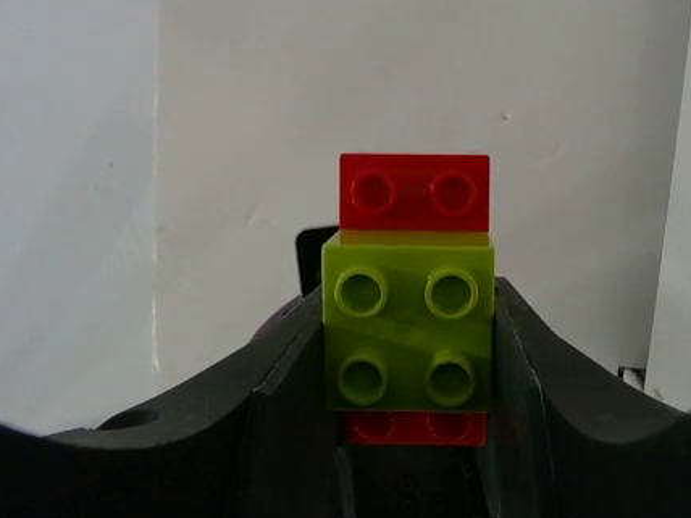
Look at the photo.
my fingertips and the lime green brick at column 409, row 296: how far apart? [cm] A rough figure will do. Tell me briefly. Right now, the lime green brick at column 409, row 296 is 3cm from the gripper tips.
